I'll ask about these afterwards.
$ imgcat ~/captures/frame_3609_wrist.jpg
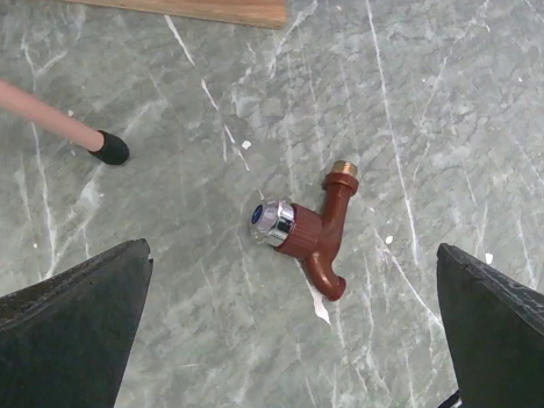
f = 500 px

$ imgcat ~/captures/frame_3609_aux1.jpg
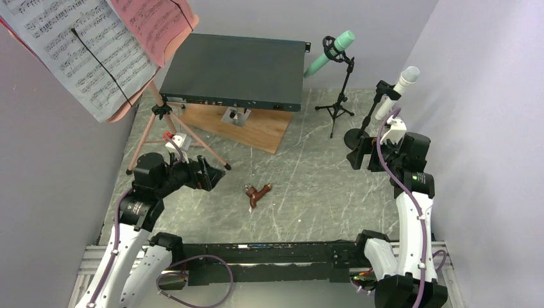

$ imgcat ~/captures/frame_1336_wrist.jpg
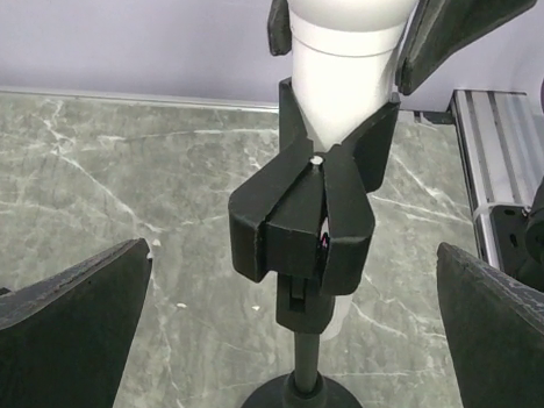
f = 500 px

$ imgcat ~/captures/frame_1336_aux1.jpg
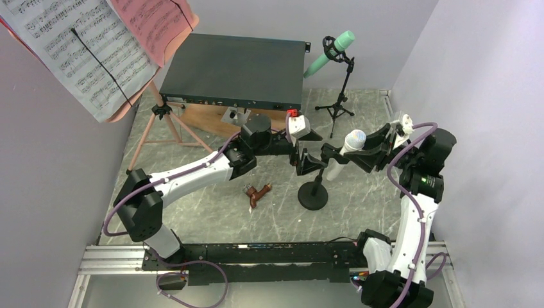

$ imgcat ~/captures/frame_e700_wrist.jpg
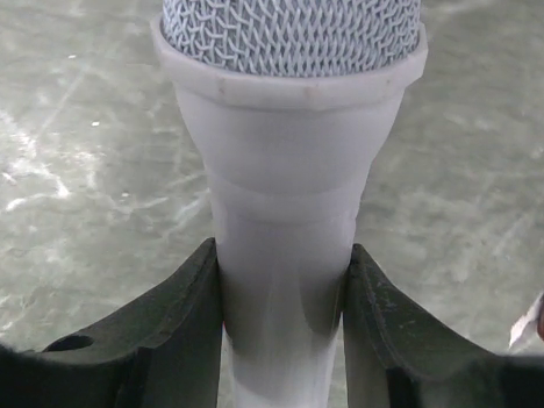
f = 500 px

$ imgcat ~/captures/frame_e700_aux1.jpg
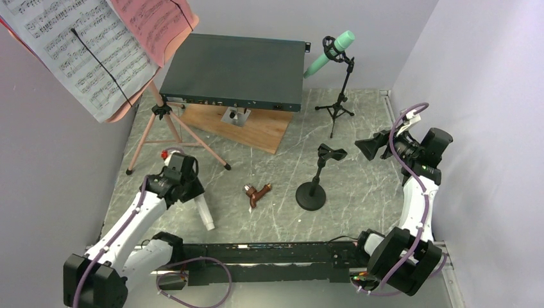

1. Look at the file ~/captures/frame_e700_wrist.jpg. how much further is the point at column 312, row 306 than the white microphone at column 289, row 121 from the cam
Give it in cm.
Along the optical axis, the point at column 312, row 306 lies beyond the white microphone at column 289, row 121 by 4 centimeters.
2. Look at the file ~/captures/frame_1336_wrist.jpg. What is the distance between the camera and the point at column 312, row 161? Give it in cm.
The photo places the point at column 312, row 161 at a depth of 16 centimeters.
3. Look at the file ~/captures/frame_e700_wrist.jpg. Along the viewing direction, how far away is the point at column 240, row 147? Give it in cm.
The camera depth at the point at column 240, row 147 is 9 centimeters.
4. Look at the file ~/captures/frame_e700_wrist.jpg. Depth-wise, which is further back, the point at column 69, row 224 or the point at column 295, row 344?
Depth comparison of the point at column 69, row 224 and the point at column 295, row 344: the farther is the point at column 69, row 224.
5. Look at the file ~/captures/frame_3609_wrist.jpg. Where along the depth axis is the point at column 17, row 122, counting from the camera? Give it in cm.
The point at column 17, row 122 appears at a camera distance of 35 centimeters.
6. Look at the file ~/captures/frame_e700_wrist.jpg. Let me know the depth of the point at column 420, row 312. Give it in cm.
The point at column 420, row 312 lies at roughly 9 centimeters from the camera.
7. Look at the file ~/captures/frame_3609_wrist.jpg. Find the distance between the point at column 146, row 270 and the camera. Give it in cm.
The estimated depth of the point at column 146, row 270 from the camera is 15 centimeters.
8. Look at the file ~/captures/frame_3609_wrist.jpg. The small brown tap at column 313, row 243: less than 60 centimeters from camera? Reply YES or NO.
YES.
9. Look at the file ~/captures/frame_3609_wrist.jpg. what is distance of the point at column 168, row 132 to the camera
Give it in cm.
The distance between the lens and the point at column 168, row 132 is 38 centimeters.
